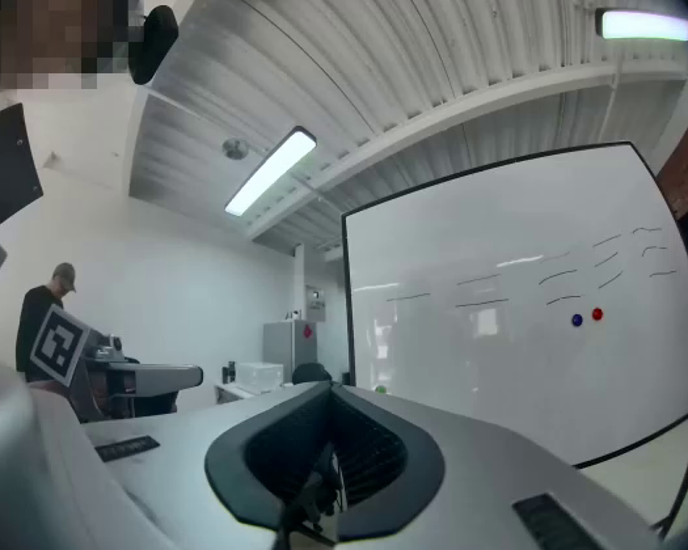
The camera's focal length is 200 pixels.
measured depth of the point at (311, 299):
340.7 centimeters
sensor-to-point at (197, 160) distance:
164.6 centimeters
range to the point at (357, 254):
71.5 centimeters
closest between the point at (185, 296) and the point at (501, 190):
the point at (501, 190)
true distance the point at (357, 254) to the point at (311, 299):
280.7 centimeters
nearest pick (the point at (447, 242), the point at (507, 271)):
the point at (507, 271)
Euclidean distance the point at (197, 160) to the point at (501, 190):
253.7 centimeters
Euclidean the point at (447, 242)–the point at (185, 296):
269.1 centimeters
